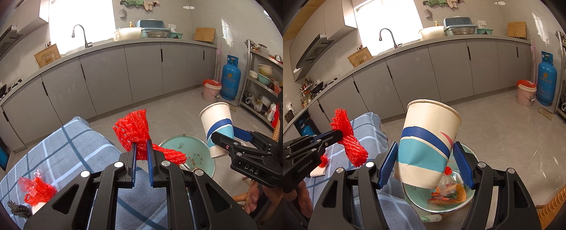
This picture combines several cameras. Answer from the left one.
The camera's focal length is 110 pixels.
> The spot at pixel column 177, row 116 or the checked tablecloth @ column 74, row 141: which one is farther away from the camera?
the spot at pixel column 177, row 116
> Check: the spot at pixel column 193, row 40 nearer than 50cm to camera? Write 1 for yes and 0 for no.
0
> What depth does the camera see the spot at pixel column 220, row 81 at? In cm, please.
143cm
